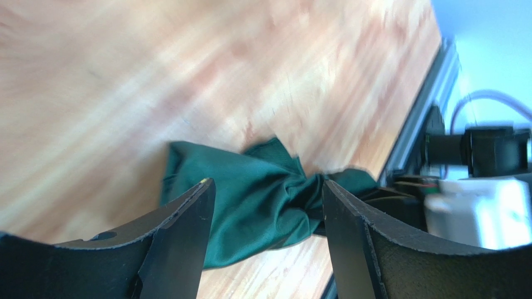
Q1. aim check on the dark green soft cloth napkin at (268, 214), tolerance 2 inches
Reply YES or NO.
A1. NO

Q2. What forward advance puts the fingertips level with the dark green soft cloth napkin (inches)? Round it.
A2. 1 inch

